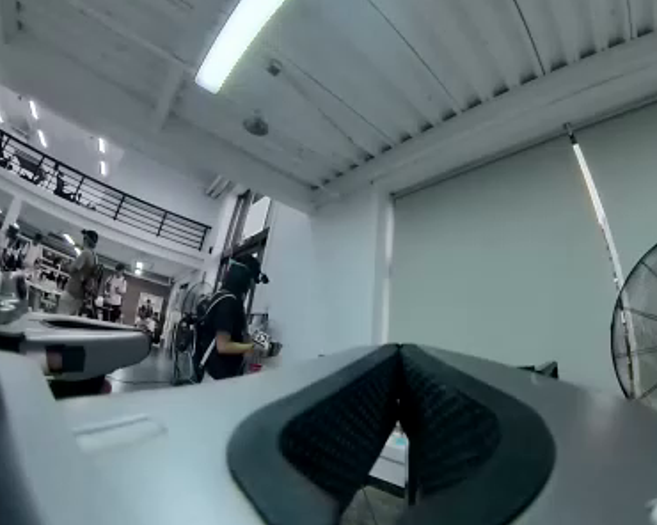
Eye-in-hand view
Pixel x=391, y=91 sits 5.7 ft from the camera.
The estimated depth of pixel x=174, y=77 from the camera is 5.9 ft.
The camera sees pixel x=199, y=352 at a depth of 5.7 ft.
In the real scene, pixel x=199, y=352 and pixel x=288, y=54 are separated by 6.9 ft, point to point.
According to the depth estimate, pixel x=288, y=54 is 5.2 ft from the camera.
